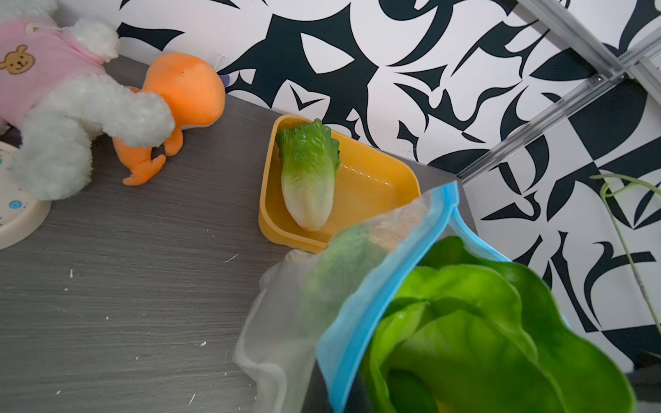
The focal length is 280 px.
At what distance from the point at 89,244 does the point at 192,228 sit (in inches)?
4.75

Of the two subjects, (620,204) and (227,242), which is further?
(620,204)

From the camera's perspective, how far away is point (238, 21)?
1.562ft

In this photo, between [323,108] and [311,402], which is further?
[323,108]

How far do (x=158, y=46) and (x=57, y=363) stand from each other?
0.469m

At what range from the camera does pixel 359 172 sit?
25.43 inches

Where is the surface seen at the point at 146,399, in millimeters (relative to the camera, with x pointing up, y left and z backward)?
(-209, 212, -317)

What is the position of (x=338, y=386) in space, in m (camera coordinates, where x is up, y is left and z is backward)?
(-0.045, -0.002, -0.074)

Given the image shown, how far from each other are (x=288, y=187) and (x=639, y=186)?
2.309 feet

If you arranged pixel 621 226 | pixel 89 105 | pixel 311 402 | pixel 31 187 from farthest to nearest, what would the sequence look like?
pixel 621 226 → pixel 89 105 → pixel 31 187 → pixel 311 402

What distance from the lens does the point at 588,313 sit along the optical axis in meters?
0.598

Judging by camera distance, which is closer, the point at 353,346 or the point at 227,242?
the point at 353,346

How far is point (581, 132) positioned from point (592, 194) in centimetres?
14.4

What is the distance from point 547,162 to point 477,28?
395mm

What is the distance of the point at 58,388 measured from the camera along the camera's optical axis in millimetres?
289

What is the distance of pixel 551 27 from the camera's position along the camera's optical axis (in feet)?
1.662

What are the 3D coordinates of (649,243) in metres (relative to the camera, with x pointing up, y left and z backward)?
(-0.069, -0.619, -0.531)

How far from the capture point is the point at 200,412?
1.100 ft

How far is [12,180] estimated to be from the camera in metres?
0.315

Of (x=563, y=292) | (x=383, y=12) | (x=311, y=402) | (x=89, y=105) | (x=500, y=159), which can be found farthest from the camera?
(x=500, y=159)

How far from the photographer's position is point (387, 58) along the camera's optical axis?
0.566 metres

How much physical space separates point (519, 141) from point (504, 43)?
1.006 ft

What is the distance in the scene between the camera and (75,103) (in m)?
0.334
